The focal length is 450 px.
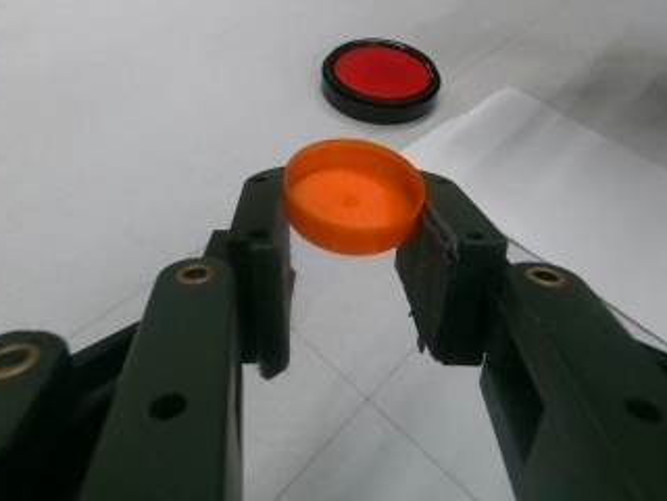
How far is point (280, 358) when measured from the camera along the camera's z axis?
88 millimetres

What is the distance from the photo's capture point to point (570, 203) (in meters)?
0.229

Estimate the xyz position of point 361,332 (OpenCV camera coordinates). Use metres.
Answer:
(0.011, 0.032, 0.175)

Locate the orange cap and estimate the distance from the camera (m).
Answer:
(353,195), 0.109 m

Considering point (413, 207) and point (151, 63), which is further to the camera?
point (151, 63)

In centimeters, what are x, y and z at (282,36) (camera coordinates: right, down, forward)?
(-3.4, -14.3, 30.1)

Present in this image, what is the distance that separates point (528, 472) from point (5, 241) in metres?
0.205

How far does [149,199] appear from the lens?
0.204m

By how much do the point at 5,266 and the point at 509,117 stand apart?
26.6cm

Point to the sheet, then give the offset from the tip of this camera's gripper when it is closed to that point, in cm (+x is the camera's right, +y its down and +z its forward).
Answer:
(593, 220), offset (12.5, -1.0, 11.5)

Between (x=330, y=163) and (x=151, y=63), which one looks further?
(x=151, y=63)

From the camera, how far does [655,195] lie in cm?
23.8

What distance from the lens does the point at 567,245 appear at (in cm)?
21.1

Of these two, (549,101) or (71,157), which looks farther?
(549,101)

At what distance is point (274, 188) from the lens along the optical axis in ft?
0.336

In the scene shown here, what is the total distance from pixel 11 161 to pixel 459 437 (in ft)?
0.758

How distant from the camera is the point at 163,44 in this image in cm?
28.3

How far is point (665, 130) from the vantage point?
0.275 m

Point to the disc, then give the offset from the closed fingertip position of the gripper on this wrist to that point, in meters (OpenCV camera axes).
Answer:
(382, 80), offset (0.027, -0.092, 0.150)

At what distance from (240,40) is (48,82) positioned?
118mm
